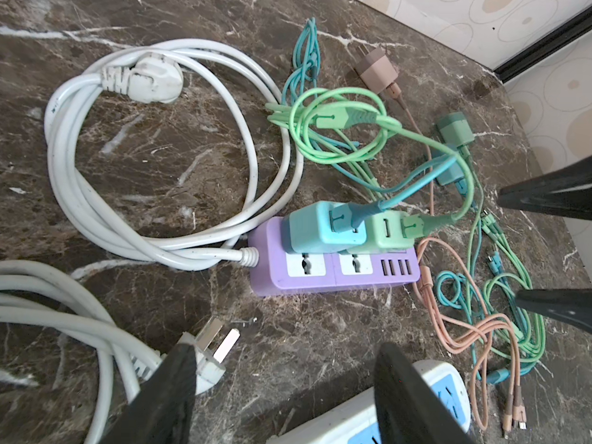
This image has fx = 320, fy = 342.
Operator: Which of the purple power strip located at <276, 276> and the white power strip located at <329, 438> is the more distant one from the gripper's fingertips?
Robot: The white power strip.
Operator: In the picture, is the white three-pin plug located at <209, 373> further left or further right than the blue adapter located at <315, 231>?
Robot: Left.
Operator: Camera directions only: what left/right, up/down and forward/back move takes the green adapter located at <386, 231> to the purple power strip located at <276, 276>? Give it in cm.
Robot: Left 7.8 centimeters, down 2.7 centimeters, back 0.9 centimeters.
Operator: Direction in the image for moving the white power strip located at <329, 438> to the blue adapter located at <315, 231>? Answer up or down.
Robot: Up.
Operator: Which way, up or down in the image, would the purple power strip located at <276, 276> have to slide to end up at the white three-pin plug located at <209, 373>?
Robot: Down.
